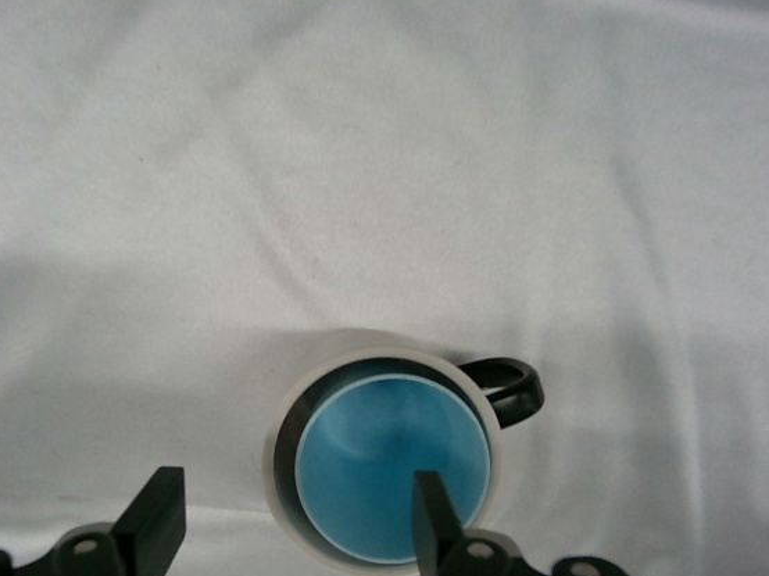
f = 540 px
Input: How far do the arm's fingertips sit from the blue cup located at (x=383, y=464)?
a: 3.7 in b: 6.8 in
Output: a
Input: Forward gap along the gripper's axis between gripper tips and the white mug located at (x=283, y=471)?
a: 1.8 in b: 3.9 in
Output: a
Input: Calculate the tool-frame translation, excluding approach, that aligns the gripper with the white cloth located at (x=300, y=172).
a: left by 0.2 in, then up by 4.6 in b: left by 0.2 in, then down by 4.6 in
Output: a
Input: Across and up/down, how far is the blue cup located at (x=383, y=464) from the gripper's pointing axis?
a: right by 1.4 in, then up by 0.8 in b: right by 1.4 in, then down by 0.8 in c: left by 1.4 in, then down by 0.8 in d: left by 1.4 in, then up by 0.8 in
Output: b
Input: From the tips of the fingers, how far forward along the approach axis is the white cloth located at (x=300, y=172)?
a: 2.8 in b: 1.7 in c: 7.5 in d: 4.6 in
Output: d
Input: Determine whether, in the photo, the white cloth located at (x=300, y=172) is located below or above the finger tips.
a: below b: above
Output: b
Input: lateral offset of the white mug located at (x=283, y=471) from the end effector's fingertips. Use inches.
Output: left by 0.3 in
